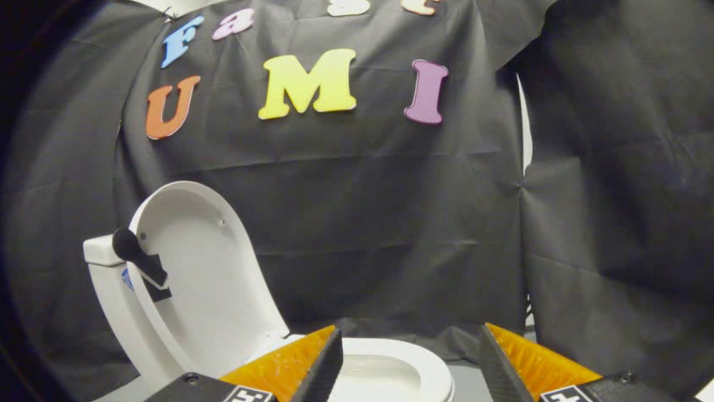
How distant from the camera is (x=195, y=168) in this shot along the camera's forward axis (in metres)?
1.056

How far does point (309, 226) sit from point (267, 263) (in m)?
0.273

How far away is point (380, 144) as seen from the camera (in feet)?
3.402

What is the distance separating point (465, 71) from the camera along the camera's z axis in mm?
958

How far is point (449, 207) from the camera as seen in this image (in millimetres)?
1036

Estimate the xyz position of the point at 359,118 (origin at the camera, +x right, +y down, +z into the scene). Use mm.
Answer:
(-2, -364, 1022)

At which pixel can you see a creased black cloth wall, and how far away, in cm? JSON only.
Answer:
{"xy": [390, 202], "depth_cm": 106.8}

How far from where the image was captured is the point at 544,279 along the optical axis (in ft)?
2.278

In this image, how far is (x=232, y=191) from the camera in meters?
1.074

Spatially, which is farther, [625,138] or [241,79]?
[241,79]

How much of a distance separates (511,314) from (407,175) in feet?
2.589

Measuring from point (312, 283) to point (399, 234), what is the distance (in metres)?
0.439

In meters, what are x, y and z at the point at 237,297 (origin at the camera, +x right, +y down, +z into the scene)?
(-0.306, 0.255, 0.591)

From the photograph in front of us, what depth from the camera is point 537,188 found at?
0.762 m

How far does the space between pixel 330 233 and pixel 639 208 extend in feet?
3.348

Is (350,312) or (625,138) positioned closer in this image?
(625,138)

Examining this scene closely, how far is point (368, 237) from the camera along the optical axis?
1.084 meters

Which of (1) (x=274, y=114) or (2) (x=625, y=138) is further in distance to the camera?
(1) (x=274, y=114)
